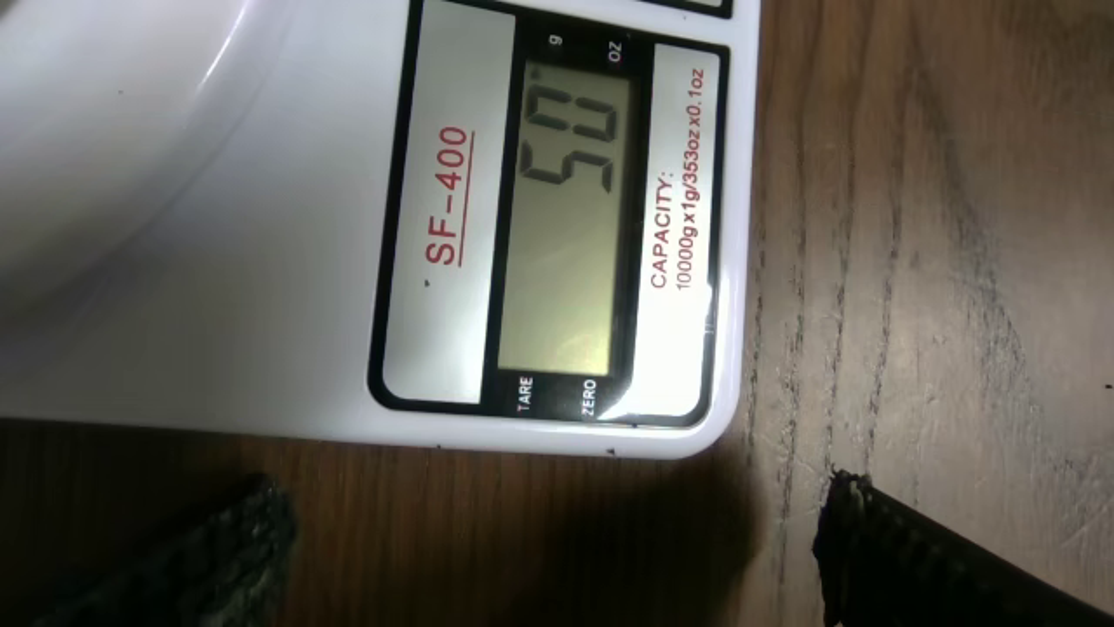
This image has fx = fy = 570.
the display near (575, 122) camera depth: 97 mm
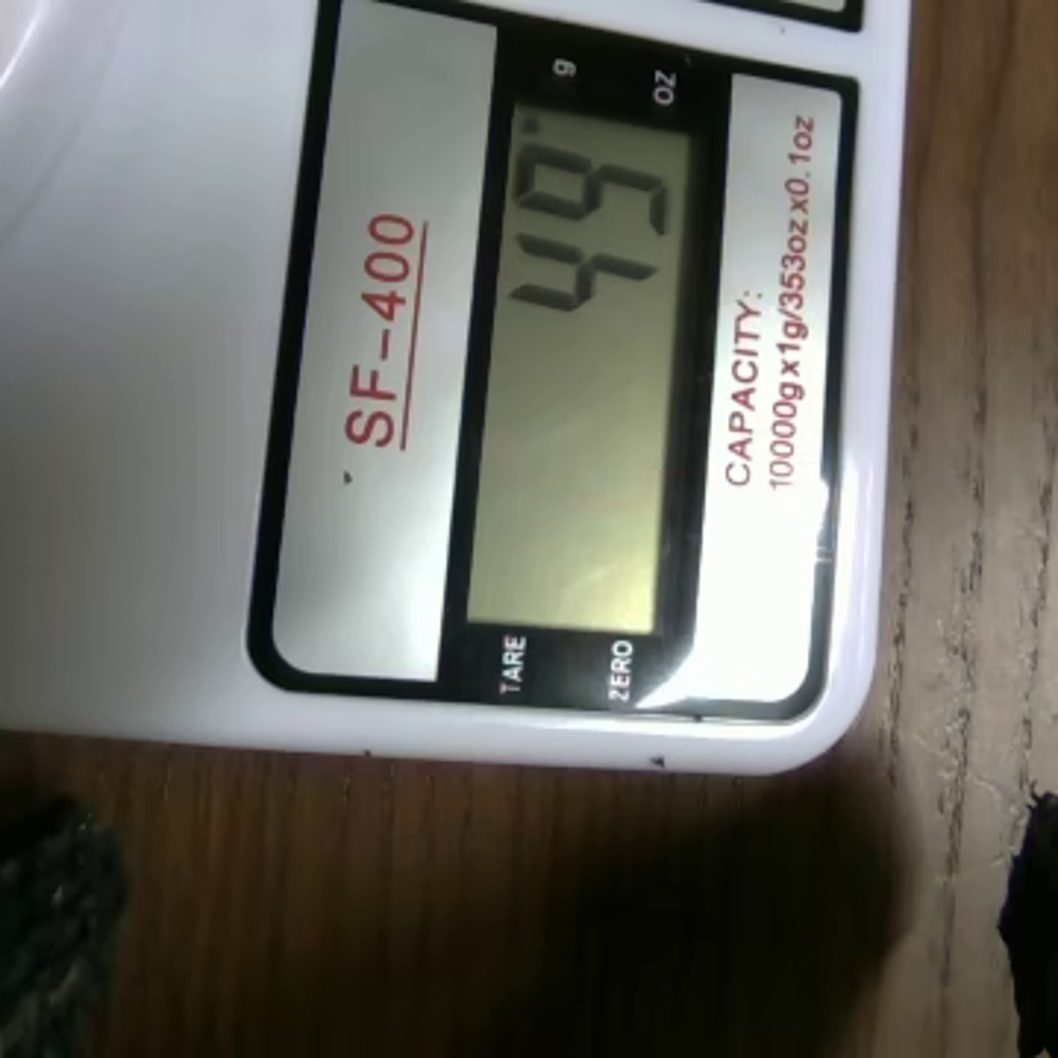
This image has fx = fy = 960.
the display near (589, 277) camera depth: 97 mm
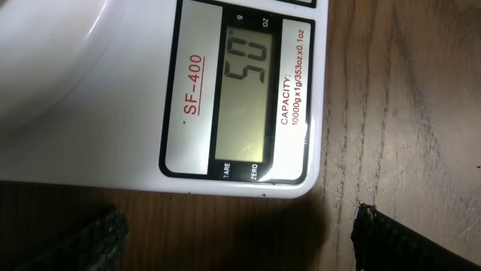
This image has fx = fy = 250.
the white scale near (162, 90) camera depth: 90 mm
